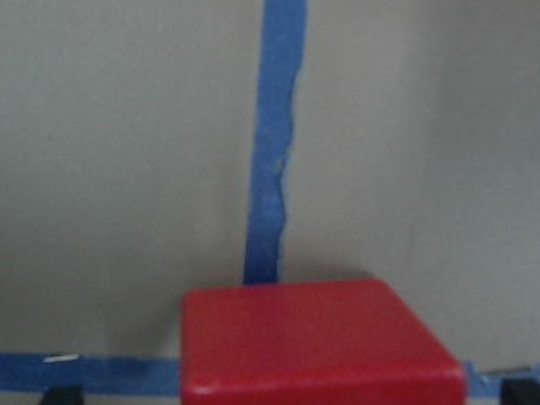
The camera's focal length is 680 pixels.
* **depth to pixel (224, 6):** 15 centimeters.
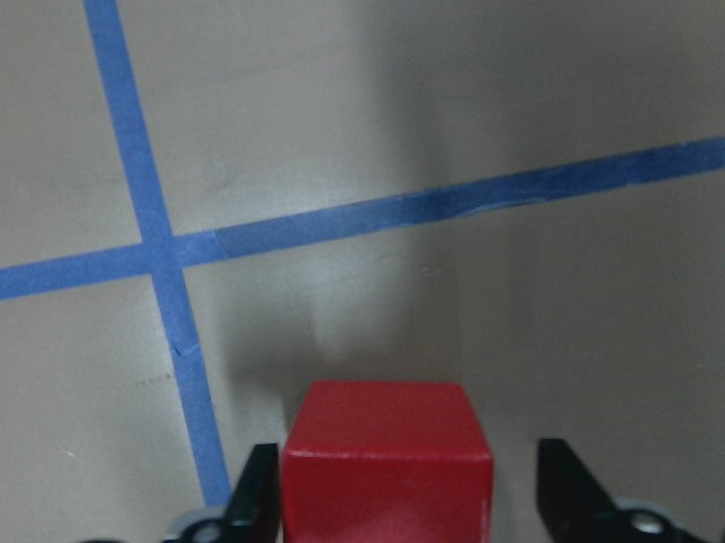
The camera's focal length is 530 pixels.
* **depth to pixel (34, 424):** 17 centimeters.
